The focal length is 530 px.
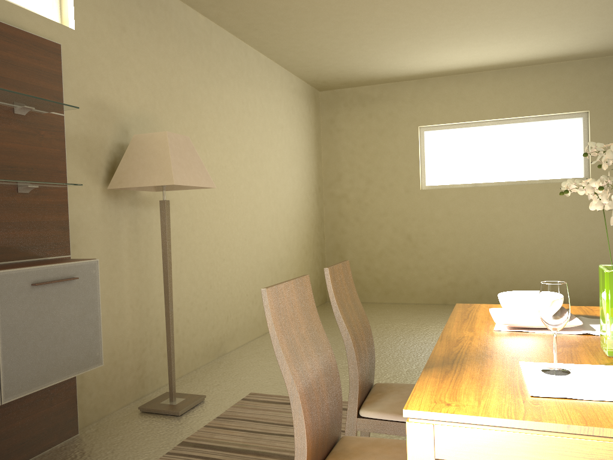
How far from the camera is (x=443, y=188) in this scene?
698cm

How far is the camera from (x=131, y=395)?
3.60 m

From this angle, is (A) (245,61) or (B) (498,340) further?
(A) (245,61)

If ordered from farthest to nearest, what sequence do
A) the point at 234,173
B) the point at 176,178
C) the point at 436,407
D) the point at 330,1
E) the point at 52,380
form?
1. the point at 234,173
2. the point at 330,1
3. the point at 176,178
4. the point at 52,380
5. the point at 436,407

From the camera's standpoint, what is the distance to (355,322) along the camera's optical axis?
217 centimetres

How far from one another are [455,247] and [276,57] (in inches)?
130

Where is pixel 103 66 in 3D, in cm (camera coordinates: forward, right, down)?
(342, -131, -105)

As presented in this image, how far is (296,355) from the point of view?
5.11 feet

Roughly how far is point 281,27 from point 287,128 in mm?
1563

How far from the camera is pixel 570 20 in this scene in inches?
198

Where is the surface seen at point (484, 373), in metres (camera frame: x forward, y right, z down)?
(1.39, 0.47, 0.38)

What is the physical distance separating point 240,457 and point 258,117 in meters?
3.73

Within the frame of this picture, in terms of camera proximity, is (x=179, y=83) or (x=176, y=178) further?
(x=179, y=83)

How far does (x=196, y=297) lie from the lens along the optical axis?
439 centimetres

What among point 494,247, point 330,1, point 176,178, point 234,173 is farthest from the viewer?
point 494,247

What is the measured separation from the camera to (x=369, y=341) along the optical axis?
228 cm

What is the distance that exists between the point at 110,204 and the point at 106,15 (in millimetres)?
1234

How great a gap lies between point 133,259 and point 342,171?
4.28m

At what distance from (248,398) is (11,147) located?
83.5 inches

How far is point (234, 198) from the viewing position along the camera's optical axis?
16.6 ft

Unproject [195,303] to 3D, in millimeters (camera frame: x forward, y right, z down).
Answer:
(4369, -914, 603)

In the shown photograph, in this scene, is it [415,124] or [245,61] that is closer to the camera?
[245,61]

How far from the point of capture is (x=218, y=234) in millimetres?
4744
